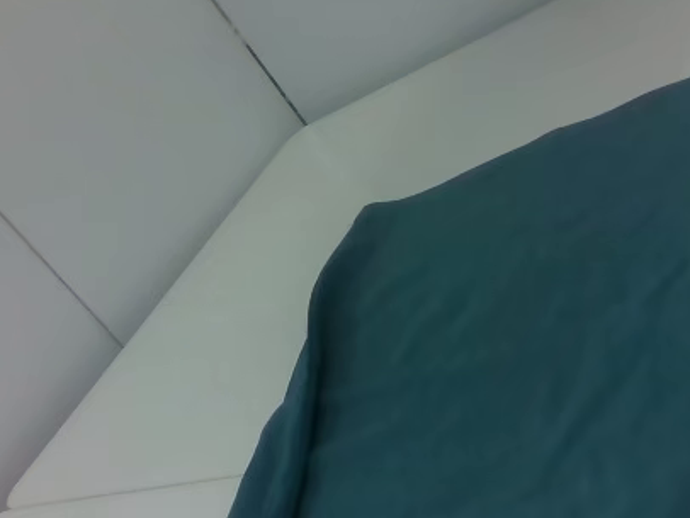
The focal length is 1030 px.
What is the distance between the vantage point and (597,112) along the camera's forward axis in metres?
0.751

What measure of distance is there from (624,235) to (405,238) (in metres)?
0.216

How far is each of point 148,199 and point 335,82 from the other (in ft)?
0.865

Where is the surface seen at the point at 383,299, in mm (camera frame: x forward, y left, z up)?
(716, -27, -28)

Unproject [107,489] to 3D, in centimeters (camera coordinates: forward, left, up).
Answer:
(76.7, 17.9, -17.5)

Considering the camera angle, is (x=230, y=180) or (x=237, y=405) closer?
(x=237, y=405)

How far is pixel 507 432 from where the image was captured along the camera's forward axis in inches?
20.13

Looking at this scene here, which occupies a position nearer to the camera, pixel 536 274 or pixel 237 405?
pixel 536 274

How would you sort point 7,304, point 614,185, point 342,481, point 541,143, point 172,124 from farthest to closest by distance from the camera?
point 172,124
point 7,304
point 541,143
point 614,185
point 342,481

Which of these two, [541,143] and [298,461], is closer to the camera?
[298,461]

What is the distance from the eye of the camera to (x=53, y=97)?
1049 millimetres

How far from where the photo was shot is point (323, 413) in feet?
2.093

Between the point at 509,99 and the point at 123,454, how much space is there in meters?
0.435

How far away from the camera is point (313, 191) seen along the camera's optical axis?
3.390 feet

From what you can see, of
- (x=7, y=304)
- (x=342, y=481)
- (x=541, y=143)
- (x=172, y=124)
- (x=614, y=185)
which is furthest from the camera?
(x=172, y=124)

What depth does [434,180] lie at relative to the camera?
84.8cm

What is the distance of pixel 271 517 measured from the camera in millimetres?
556

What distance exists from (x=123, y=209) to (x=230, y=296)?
0.700 ft

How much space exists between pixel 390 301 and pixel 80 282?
446 millimetres

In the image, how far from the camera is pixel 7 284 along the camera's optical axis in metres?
0.982

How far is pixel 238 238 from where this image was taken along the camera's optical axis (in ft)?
3.486

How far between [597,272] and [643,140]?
13.4cm

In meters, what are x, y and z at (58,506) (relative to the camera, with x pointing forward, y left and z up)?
(0.804, 0.227, -0.197)
